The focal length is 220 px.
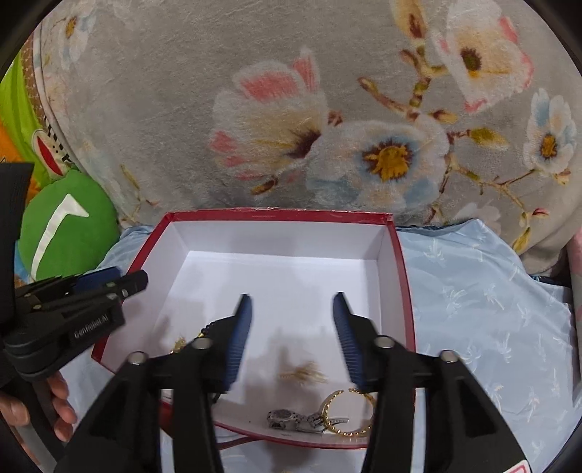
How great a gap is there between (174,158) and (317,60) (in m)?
0.272

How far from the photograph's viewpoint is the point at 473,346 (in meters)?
0.217

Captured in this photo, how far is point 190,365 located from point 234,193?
34.6 cm

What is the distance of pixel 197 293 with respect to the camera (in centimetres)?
31.4

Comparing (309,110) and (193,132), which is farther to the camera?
(193,132)

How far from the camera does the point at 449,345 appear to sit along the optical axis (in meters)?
0.228

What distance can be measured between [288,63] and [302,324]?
314mm

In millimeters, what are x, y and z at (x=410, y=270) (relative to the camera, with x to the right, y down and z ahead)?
(176, 38, 303)

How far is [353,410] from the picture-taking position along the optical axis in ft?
0.617

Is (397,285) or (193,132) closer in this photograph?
(397,285)

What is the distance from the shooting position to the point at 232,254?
1.172 ft

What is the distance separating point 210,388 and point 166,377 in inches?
0.67

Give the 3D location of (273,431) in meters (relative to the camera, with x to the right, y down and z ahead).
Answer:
(-0.019, 0.187, 0.168)

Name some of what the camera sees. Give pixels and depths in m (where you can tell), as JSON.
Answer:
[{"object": "gold bangle", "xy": [349, 411]}, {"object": "blurred gold chain", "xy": [304, 375]}, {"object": "box", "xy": [276, 215], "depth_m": 0.286}, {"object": "silver watch", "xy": [291, 418], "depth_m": 0.180}]

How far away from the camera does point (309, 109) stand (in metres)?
0.243

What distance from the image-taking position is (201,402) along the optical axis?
5.0 centimetres

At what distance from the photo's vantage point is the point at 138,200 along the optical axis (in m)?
0.416

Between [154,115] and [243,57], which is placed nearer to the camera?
[243,57]
